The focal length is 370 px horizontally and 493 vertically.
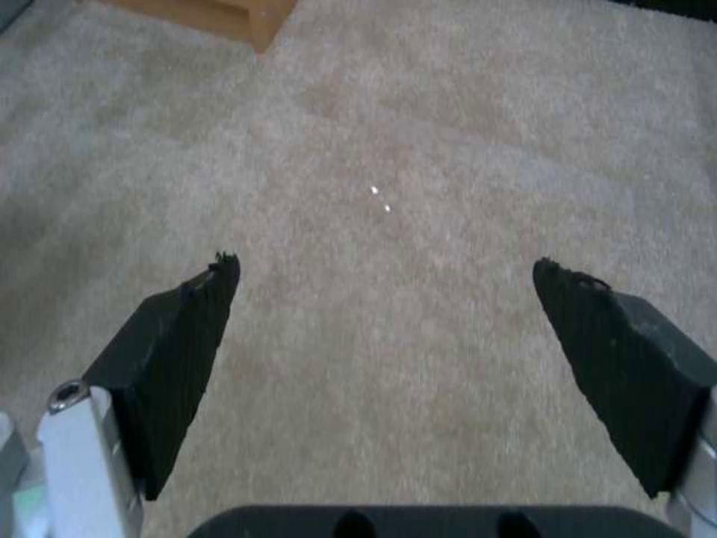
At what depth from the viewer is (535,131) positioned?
53.8cm

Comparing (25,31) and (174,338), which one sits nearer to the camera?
(174,338)

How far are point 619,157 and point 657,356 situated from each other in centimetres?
55.1

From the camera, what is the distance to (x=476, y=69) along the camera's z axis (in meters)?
0.60

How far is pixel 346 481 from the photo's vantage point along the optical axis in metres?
0.34

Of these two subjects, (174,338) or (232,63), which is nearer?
(174,338)

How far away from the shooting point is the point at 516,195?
1.599ft

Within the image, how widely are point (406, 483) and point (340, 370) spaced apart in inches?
4.16

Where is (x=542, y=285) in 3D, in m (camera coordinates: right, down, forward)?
(0.061, 0.004, 0.122)

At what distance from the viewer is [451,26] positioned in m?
0.65

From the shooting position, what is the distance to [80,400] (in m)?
0.07

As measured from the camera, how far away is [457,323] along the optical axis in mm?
409

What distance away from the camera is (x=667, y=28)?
0.65 metres

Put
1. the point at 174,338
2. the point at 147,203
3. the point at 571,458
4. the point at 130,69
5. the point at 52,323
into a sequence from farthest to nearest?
the point at 130,69 > the point at 147,203 > the point at 52,323 > the point at 571,458 > the point at 174,338

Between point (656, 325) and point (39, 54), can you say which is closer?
point (656, 325)

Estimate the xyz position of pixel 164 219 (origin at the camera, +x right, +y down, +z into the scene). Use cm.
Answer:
(-25.3, -5.1, 47.1)

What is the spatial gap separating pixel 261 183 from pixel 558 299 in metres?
0.44

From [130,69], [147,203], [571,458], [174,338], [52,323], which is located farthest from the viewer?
[130,69]

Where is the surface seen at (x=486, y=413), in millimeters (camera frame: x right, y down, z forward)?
(128, 108, 368)

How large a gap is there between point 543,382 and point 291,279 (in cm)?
28.9

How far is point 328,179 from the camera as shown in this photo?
499 millimetres

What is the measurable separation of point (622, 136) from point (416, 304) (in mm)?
387

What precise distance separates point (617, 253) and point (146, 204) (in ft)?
1.99
